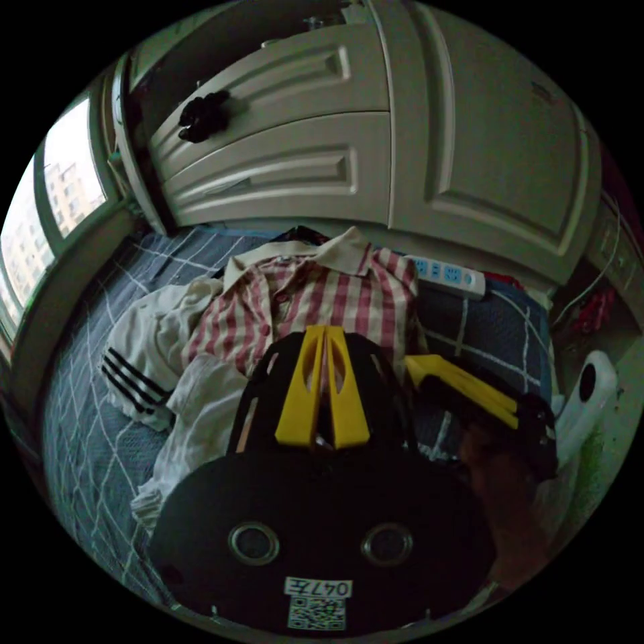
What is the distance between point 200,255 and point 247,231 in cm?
22.9

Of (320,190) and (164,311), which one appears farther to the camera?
(320,190)

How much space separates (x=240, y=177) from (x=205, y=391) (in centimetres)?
64.7

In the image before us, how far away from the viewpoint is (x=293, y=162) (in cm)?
38.1

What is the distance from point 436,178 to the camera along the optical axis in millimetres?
278

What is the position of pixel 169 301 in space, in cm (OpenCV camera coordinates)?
(-36.9, -6.0, 35.7)

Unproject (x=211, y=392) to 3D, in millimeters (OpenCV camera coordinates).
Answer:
(-142, 83, 205)

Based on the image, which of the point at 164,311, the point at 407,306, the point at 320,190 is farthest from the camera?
the point at 320,190

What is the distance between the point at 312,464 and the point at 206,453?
8.79 inches

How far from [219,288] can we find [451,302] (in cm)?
50.6

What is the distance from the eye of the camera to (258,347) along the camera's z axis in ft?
0.84

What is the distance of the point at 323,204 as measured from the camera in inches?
18.00

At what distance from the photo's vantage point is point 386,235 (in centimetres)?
47.9

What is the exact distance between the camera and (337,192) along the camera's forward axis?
0.41 meters

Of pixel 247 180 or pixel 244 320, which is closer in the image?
pixel 244 320

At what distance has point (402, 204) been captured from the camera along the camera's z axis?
0.36 metres

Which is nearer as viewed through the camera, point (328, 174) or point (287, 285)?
point (287, 285)

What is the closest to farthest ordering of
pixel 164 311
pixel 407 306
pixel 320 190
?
pixel 407 306 < pixel 164 311 < pixel 320 190

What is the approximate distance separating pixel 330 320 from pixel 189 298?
308 millimetres

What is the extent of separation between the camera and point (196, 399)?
195mm

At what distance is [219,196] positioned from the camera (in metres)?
0.57

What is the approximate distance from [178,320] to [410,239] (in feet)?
1.95

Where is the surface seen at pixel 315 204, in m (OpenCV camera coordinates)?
(-0.024, -0.344, 0.467)
